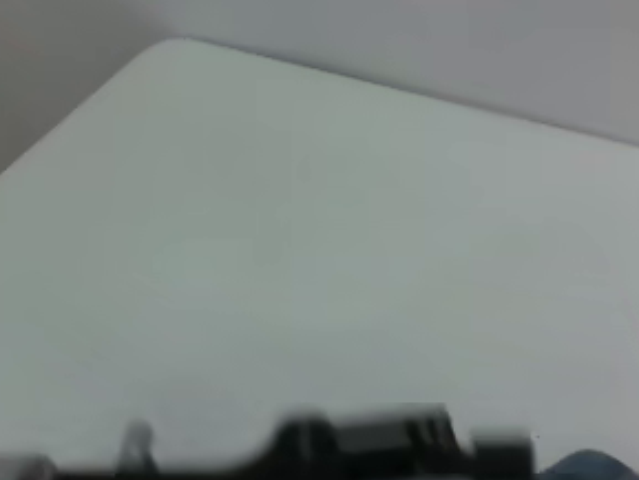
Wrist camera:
dist the spot at (147,209) to the spot at (299,197) in inches? Roughly is fine. Leave out the unit.
=> 4
What is the depth value of the spot at (299,197) in inches? Roughly is fine. Leave out the unit.
=> 29
Range to the spot at (328,361) in inches? Roughly is fine. Leave out the unit.
=> 24
Which has the larger distance to the camera, the spot at (237,228) or the spot at (511,363)?
=> spot at (237,228)
Check whether the distance from the camera to the spot at (147,209) exceeds 20 in. True or false?
=> True.
